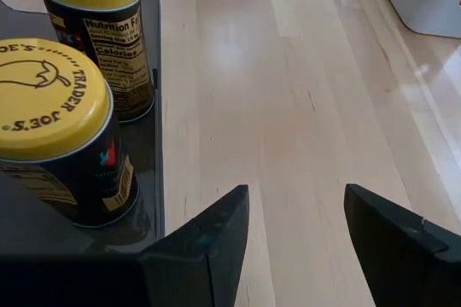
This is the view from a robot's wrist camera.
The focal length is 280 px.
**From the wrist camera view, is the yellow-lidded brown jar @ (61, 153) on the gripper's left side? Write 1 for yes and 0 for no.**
1

